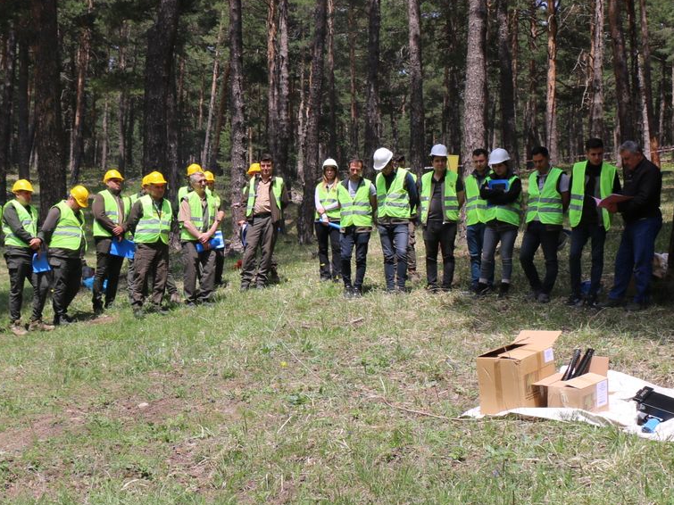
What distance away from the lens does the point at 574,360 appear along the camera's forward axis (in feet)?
21.1

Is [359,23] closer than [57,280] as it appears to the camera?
No

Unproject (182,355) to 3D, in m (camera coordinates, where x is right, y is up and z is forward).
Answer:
(-1.69, -1.12, 8.55)

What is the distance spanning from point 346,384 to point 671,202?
1729 cm

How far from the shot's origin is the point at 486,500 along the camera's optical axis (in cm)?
456

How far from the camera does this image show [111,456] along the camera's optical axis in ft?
18.7

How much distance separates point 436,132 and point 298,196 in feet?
108

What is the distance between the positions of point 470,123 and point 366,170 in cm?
1896

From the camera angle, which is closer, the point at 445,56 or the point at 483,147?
the point at 483,147

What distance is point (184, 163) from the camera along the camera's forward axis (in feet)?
190

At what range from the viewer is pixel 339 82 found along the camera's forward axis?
5500 cm

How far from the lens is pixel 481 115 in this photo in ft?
42.0

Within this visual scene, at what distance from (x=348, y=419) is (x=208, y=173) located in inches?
288

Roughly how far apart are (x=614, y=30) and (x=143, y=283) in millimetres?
12846

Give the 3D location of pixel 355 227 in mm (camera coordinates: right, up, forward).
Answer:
(248, 341, 11173)

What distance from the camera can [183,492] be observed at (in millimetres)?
4958

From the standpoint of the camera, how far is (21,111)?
108ft

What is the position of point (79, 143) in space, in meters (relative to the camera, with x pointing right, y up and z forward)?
(-11.60, 4.91, 35.01)

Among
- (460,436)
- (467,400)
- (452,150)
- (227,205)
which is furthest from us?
(452,150)

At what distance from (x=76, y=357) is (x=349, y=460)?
4750 millimetres

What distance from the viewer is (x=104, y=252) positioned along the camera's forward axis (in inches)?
467

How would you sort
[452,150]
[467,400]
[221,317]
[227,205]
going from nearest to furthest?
[467,400] < [221,317] < [227,205] < [452,150]
